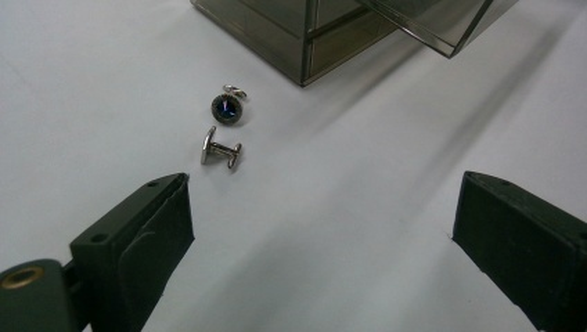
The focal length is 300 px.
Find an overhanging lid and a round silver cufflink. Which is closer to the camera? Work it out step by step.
Overhanging lid: pixel (443, 22), depth ≈ 11.4 cm
Round silver cufflink: pixel (227, 107), depth ≈ 17.4 cm
Depths: 11.4 < 17.4
Closer: overhanging lid
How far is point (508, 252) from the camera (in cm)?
7.4
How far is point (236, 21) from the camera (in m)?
0.21
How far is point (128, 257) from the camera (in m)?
0.06
